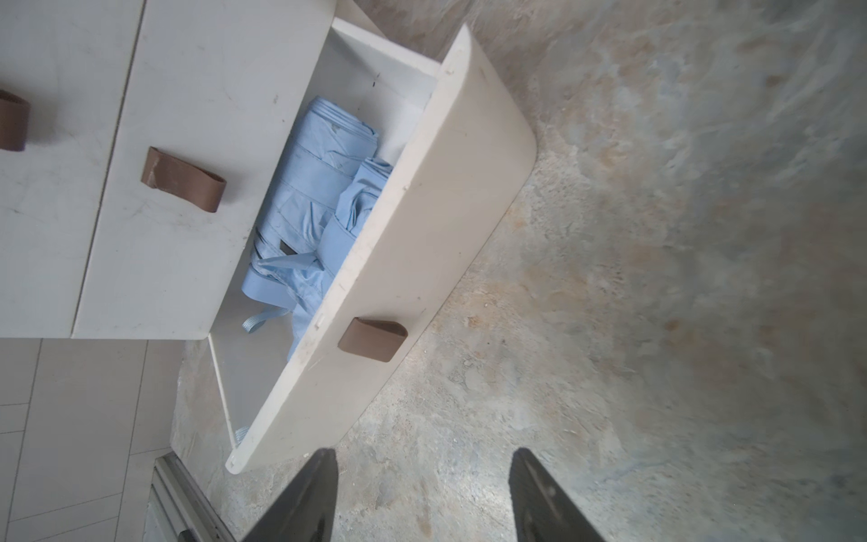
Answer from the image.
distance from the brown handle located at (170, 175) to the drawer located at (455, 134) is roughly 17 cm
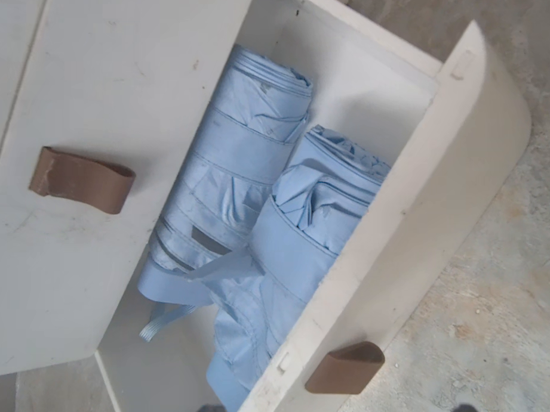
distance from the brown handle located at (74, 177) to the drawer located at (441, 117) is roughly 16 cm
